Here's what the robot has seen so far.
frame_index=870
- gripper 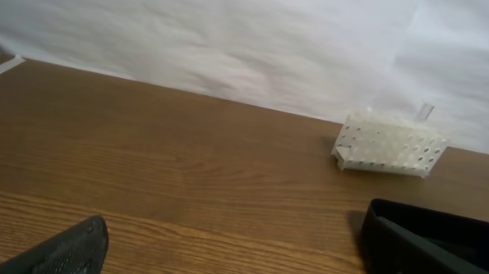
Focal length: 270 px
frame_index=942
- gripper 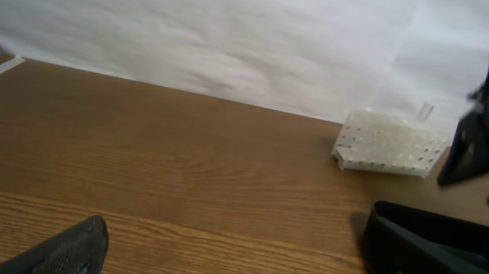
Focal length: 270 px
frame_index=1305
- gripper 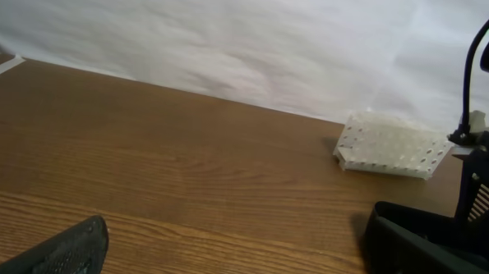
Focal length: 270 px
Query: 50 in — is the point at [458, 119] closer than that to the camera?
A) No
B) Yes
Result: B)
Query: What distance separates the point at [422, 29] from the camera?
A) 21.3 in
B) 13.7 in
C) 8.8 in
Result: A)
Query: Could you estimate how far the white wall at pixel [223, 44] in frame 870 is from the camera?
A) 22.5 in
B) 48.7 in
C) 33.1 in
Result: A)
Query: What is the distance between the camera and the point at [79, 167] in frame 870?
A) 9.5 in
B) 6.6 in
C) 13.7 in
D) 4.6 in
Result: C)
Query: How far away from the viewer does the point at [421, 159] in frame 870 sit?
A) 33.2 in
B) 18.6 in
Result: B)
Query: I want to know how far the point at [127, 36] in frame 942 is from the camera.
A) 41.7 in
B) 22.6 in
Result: B)
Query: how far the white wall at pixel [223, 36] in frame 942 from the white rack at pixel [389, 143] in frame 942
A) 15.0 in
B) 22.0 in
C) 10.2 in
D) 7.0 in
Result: A)
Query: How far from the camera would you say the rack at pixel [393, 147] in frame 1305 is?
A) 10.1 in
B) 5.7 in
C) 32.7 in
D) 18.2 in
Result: D)
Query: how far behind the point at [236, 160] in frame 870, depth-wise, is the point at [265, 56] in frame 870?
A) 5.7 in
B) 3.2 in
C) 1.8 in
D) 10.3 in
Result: A)
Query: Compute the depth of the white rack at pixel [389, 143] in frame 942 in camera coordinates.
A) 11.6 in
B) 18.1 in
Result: B)
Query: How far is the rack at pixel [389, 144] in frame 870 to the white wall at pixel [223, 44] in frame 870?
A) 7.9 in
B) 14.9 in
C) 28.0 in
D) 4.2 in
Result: B)
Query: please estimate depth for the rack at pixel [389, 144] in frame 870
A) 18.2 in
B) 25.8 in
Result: A)
